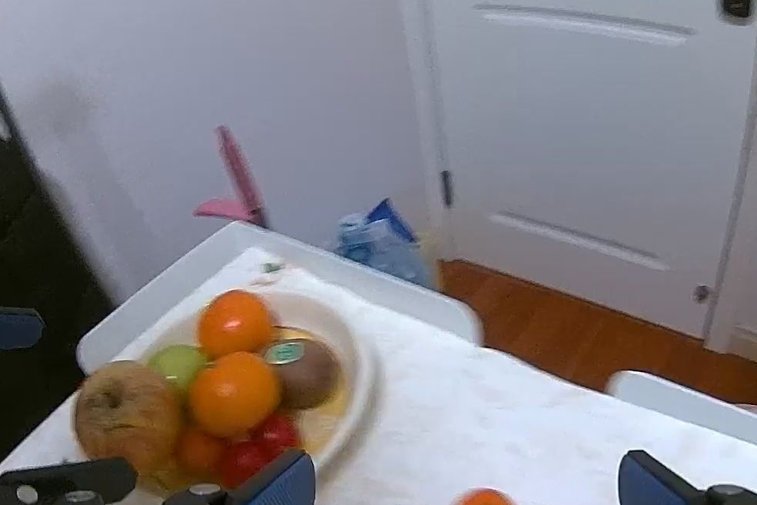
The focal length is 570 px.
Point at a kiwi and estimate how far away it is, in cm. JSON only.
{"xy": [308, 369], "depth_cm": 36.6}
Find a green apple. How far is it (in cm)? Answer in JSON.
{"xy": [180, 362], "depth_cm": 35.9}
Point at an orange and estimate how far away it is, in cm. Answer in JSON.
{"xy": [235, 393], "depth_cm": 31.6}
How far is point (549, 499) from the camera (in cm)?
32.5
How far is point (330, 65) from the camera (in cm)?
111.3
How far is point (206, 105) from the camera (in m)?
0.901
